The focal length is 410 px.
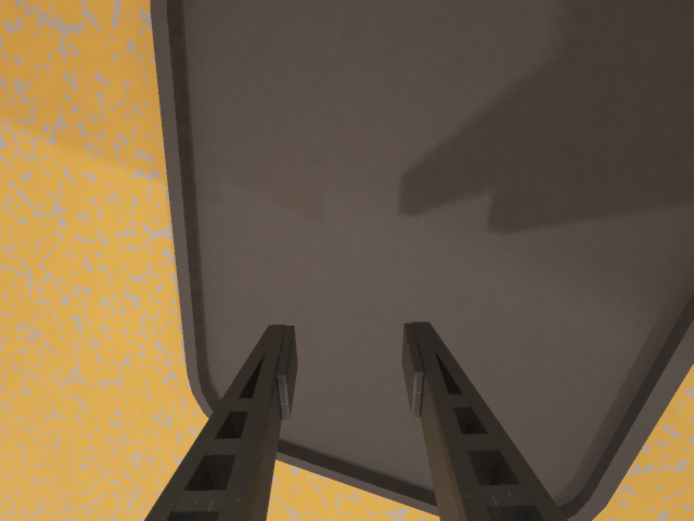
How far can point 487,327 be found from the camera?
167mm

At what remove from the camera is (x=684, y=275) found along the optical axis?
13.8 cm

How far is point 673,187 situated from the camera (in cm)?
12.9

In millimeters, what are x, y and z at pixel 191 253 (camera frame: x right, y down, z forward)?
(-72, -3, 191)

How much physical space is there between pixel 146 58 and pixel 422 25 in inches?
4.36

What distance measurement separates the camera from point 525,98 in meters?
0.13

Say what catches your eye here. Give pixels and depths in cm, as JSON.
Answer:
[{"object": "tray", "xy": [438, 217], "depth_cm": 15.5}]

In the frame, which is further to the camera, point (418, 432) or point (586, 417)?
point (418, 432)

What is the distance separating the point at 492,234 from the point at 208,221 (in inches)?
4.80

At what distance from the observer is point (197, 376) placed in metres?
0.22

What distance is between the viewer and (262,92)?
155 millimetres

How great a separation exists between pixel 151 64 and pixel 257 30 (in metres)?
0.05

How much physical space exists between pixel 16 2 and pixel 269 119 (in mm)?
122

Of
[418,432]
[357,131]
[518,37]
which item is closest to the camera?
[518,37]

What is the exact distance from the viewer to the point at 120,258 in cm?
21.6

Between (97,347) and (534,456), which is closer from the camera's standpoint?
(534,456)

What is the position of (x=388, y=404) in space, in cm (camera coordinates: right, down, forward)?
(2.0, 7.0, 19.9)

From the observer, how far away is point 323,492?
0.25 meters
